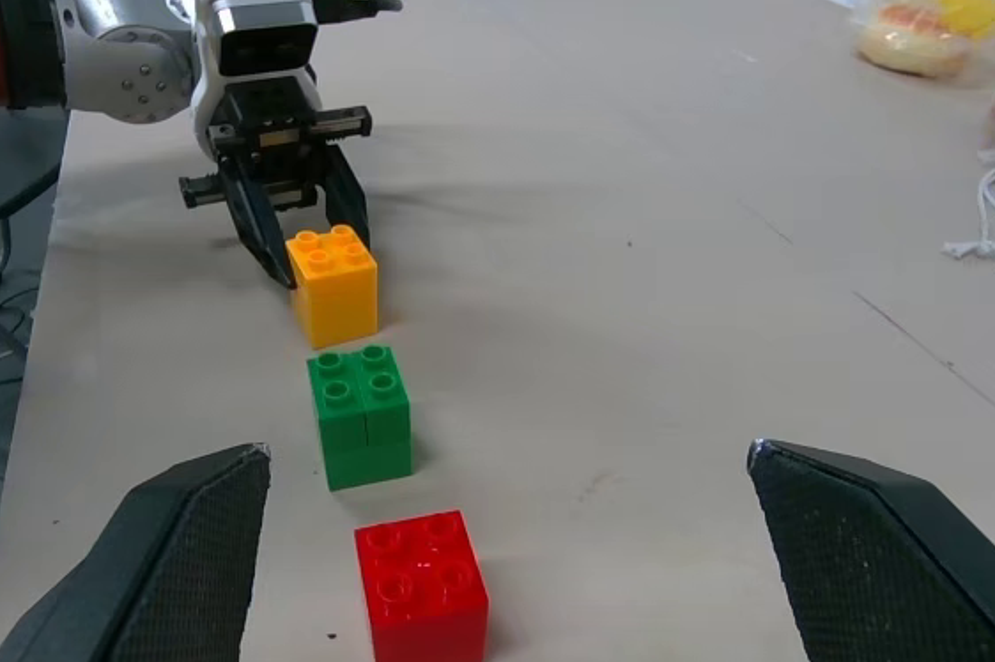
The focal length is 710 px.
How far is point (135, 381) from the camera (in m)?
0.287
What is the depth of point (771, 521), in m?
0.098
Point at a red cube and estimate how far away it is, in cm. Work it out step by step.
Pixel: (418, 595)
Edges: (367, 609), (486, 589)
Apparent span = sqrt((486 - 367)^2 + (609 - 589)^2) = 121 px
True span ≈ 3.0 cm
Depth = focal length * true span / apparent span = 710 * 3.0 / 121 = 17.6 cm
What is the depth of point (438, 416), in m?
0.274
